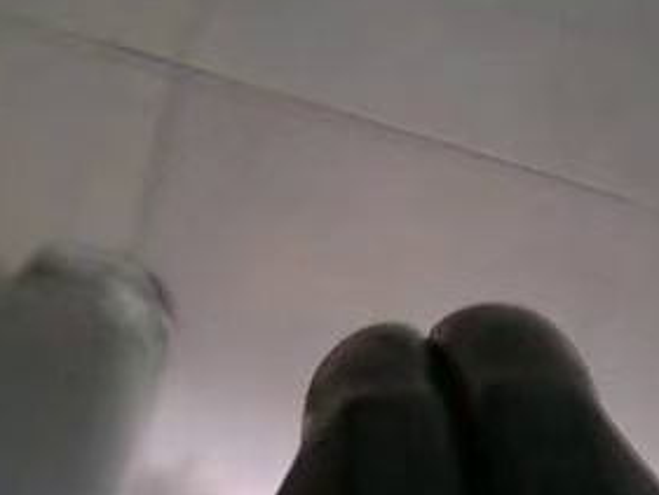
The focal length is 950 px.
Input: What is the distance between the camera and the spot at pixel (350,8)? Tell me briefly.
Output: The z-distance from the camera to the spot at pixel (350,8) is 610mm.
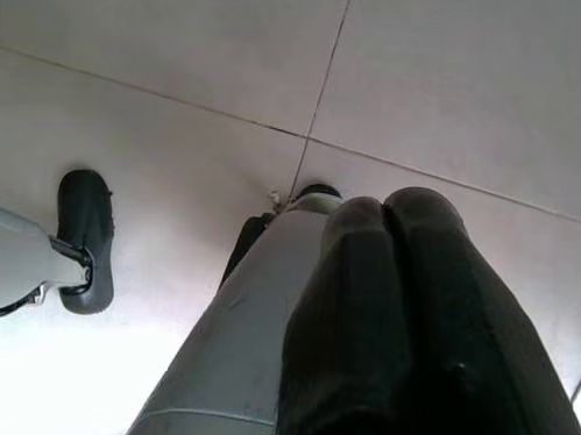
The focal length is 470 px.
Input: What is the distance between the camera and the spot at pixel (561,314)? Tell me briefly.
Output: The z-distance from the camera to the spot at pixel (561,314) is 594mm.
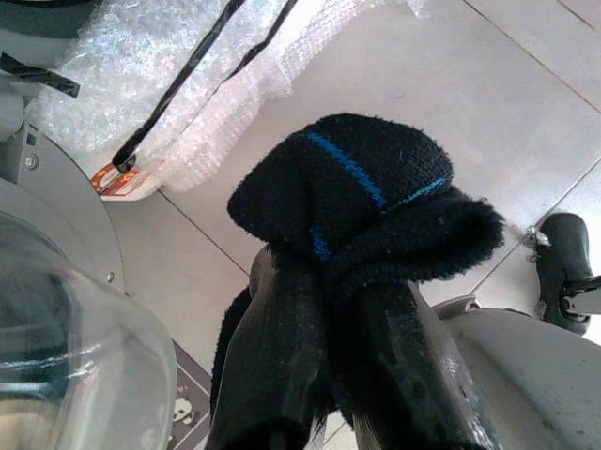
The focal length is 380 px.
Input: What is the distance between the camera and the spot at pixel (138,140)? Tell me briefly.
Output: The z-distance from the camera to the spot at pixel (138,140) is 354mm.
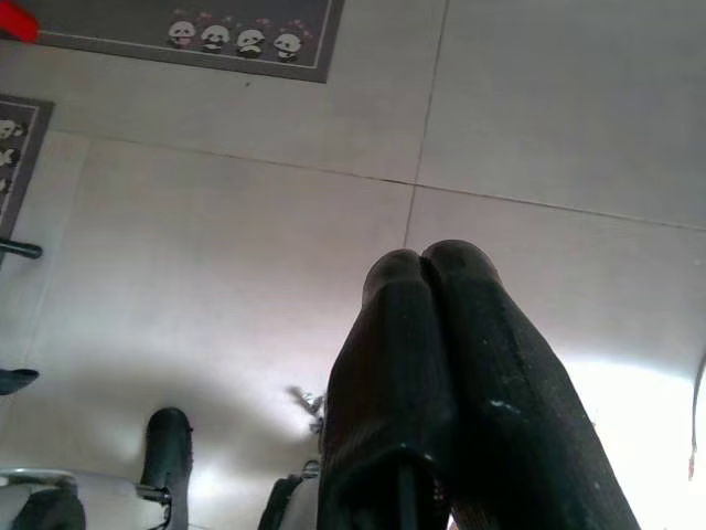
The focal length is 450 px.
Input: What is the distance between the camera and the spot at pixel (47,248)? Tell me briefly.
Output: The z-distance from the camera to the spot at pixel (47,248) is 730mm.
